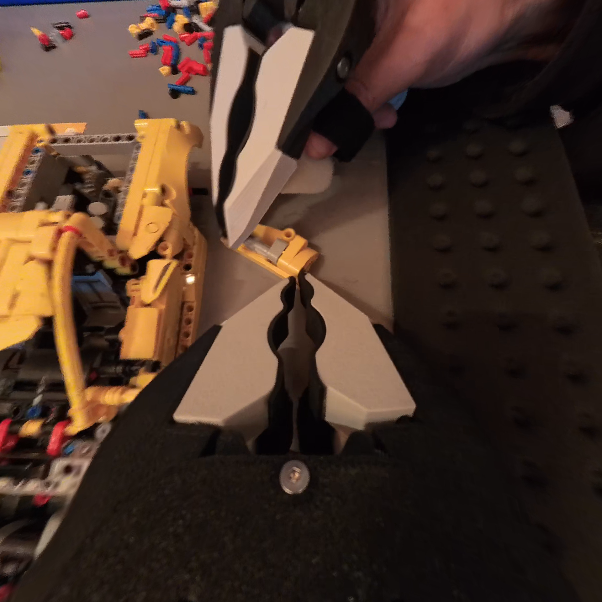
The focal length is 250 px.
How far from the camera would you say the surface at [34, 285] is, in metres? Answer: 0.096m
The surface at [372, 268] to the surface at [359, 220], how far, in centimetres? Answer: 3.6cm
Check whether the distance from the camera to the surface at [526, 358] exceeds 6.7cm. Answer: yes
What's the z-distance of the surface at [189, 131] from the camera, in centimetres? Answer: 15.5cm
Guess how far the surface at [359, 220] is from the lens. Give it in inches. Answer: 6.9in
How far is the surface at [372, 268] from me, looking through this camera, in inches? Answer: 6.4in
